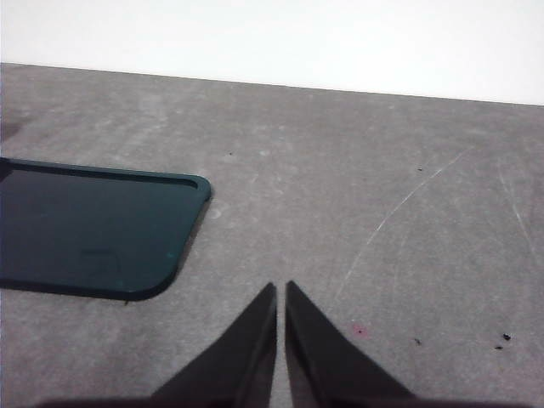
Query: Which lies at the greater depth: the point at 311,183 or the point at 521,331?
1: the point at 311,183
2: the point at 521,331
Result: 1
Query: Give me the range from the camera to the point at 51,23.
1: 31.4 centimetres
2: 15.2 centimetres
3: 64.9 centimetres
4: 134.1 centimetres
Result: 3
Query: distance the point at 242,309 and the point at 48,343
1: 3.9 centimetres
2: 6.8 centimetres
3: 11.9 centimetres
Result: 3
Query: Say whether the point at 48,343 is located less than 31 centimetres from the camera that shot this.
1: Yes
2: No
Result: 1
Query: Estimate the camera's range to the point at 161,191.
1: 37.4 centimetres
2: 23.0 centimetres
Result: 1
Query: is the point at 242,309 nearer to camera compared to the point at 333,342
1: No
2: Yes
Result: 1
